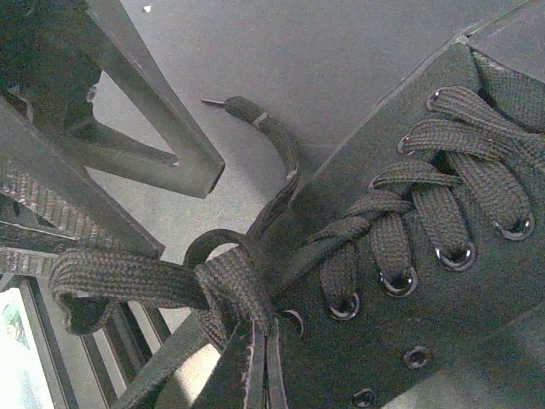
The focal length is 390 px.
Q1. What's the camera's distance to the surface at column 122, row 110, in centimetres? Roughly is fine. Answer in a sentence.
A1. The surface at column 122, row 110 appears at a camera distance of 26 centimetres.

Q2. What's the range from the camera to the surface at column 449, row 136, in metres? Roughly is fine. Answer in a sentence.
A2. The z-distance from the camera to the surface at column 449, row 136 is 0.11 metres.

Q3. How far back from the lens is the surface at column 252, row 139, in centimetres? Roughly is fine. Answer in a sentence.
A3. Seen from the camera, the surface at column 252, row 139 lies at a depth of 21 centimetres.

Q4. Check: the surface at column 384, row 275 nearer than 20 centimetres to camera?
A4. Yes

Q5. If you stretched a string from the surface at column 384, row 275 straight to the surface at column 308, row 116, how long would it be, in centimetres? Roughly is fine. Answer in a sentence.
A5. The segment joining the surface at column 384, row 275 and the surface at column 308, row 116 has a length of 11 centimetres.

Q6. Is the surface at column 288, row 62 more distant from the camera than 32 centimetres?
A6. No

